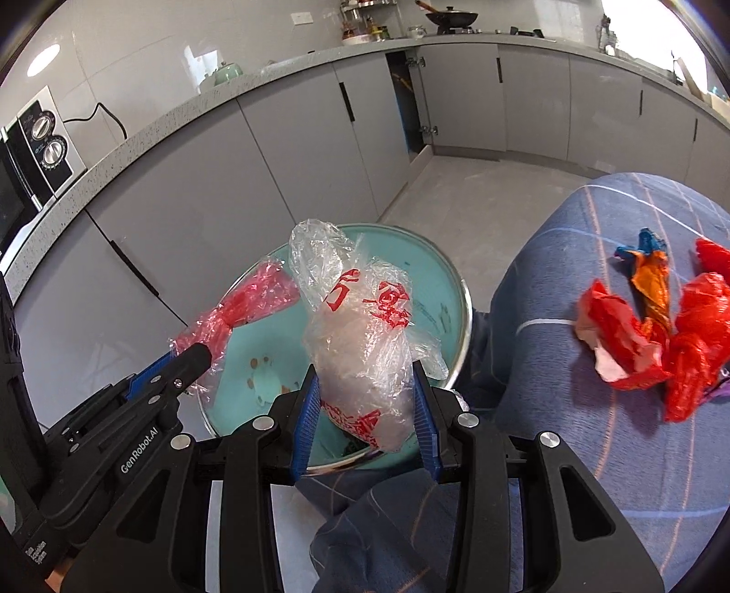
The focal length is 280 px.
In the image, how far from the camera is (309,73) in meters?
0.593

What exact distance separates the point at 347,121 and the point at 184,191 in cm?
60.3

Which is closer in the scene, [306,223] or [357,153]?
[306,223]

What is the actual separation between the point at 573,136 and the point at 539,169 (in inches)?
12.40

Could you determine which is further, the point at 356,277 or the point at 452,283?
the point at 452,283

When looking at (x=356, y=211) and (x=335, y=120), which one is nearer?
(x=335, y=120)

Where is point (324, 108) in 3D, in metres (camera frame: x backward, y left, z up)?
(-0.694, 0.110, 0.566)

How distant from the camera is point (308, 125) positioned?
670 mm

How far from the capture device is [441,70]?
1.104m

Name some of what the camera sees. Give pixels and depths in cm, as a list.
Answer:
- basin [434, 283]: 23.4 cm
- blue checked tablecloth [570, 411]: 9.1 cm
- red bag [247, 306]: 17.8 cm

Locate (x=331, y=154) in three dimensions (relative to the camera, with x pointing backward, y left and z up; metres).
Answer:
(-0.793, 0.091, 0.450)

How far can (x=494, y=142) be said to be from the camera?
51.70 inches

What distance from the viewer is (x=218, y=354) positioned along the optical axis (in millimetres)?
167

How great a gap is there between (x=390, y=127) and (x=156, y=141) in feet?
3.169

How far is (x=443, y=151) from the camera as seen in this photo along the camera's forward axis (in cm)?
153.4

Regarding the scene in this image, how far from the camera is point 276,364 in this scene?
30.8 cm

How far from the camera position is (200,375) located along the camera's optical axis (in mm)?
146

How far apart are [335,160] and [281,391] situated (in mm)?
743
